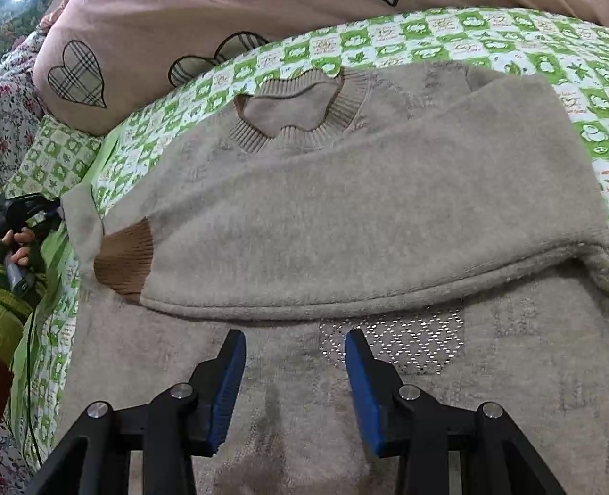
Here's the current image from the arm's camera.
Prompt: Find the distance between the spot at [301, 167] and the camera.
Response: Roughly 8.1 inches

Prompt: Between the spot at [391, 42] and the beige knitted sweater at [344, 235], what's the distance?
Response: Roughly 10.6 inches

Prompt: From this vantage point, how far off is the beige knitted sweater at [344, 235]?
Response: Roughly 6.6 inches

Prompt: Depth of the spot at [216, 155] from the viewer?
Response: Roughly 10.4 inches

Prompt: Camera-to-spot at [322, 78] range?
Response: Roughly 10.0 inches

